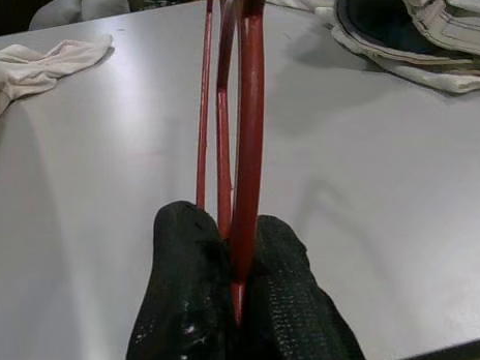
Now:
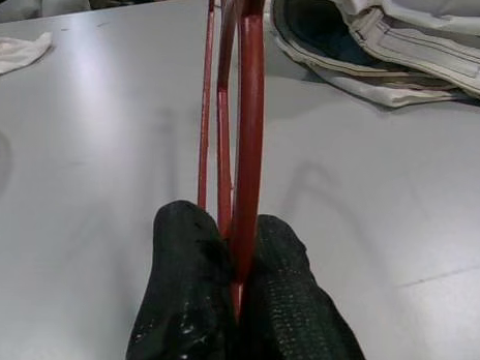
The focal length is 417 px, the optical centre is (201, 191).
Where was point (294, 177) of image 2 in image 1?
[371, 160]
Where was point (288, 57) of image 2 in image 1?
[346, 49]
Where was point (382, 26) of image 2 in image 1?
[444, 15]
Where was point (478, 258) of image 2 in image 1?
out of view
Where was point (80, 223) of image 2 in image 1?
hidden
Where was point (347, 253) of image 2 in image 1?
[433, 226]
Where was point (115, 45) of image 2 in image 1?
[172, 42]
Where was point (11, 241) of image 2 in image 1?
[120, 220]
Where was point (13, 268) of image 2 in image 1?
[128, 242]
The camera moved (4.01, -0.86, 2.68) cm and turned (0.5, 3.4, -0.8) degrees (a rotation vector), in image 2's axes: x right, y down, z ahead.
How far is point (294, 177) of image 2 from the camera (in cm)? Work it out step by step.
Same point in image 1: (371, 160)
Lens distortion: small
Without the rotation = (371, 160) rotated by (-0.5, -3.4, 0.8) degrees = (343, 166)
Disparity in x = 343 - 294 = 49 px
Pixels from centre = 343 - 201 = 142 px
Depth = (focal length * move right - pixels from centre * move ahead) / disparity = (417 * 4.01 - 142 * 2.68) / 49 = (1672.17 - 380.56) / 49 = 1291.61 / 49 = 26.4 cm
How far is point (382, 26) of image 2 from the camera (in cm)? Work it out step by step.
Same point in image 1: (444, 15)
Lens distortion: small
Without the rotation = (444, 15) rotated by (-0.5, -3.4, 0.8) degrees = (413, 28)
Disparity in x = 413 - 382 = 31 px
Pixels from centre = 413 - 201 = 212 px
Depth = (focal length * move right - pixels from centre * move ahead) / disparity = (417 * 4.01 - 212 * 2.68) / 31 = (1672.17 - 568.16) / 31 = 1104.01 / 31 = 35.6 cm
